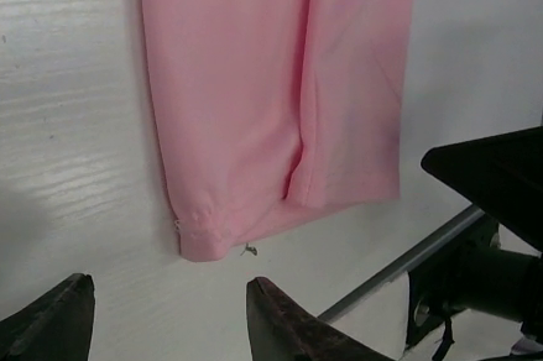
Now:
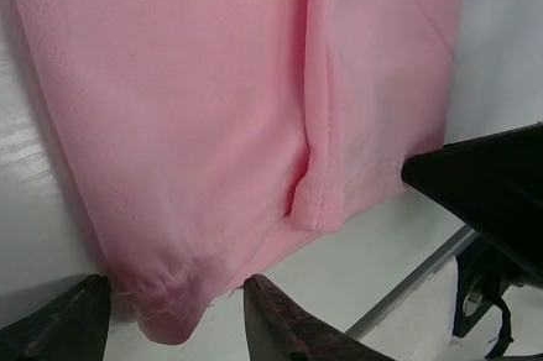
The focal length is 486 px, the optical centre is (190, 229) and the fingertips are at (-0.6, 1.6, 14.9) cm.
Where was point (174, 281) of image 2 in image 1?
[214, 216]
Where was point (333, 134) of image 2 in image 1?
[319, 138]
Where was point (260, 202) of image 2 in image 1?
[269, 180]
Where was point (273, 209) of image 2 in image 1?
[277, 189]
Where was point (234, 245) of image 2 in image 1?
[251, 206]
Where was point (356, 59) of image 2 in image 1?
[335, 90]
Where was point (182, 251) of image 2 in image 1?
[220, 198]
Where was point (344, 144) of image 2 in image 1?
[326, 145]
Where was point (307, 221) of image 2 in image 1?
[299, 197]
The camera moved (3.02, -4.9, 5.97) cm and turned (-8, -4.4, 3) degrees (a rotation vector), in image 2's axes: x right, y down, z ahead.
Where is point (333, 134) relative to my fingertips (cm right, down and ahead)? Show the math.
In image 1: (319, 138)
Lens distortion: small
Corrected for the turn = (319, 138) rotated by (8, 4.4, -3) degrees = (359, 54)
Parallax in y = 54 − 134 = -80 px
Pixels from centre = 54 − 229 = -175 px
Depth = (focal length × move down − pixels from centre × move ahead) / parallax = (486 × (-4.9) − (-175) × 5.97) / (-80) = (-2381.4 − (-1044.75)) / (-80) = -1336.65 / (-80) = 16.7 cm
Right of the camera = (x − centre x) × depth / focal length = (333 − 190) × 16.7 / 486 = 4.9 cm
Down from the camera = (y − centre y) × depth / focal length = (134 − 229) × 16.7 / 486 = -3.3 cm
From the fingertips = (right, down, depth) − fingertips = (4.9, -3.3, 16.7) − (-0.6, 1.6, 14.9) = (5.5, -4.9, 1.8) cm
Would the fingertips close on that exact spot? no
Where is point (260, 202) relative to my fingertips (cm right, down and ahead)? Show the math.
In image 1: (269, 180)
Lens distortion: small
Corrected for the turn = (269, 180) rotated by (8, 4.4, -3) degrees = (306, 103)
Parallax in y = 103 − 202 = -99 px
Pixels from centre = 103 − 229 = -126 px
Depth = (focal length × move down − pixels from centre × move ahead) / parallax = (486 × (-4.9) − (-126) × 5.97) / (-99) = (-2381.4 − (-752.22)) / (-99) = -1629.18 / (-99) = 16.5 cm
Right of the camera = (x − centre x) × depth / focal length = (260 − 190) × 16.5 / 486 = 2.4 cm
Down from the camera = (y − centre y) × depth / focal length = (202 − 229) × 16.5 / 486 = -0.9 cm
From the fingertips = (right, down, depth) − fingertips = (2.4, -0.9, 16.5) − (-0.6, 1.6, 14.9) = (3.0, -2.5, 1.6) cm
Would the fingertips close on that exact spot? no
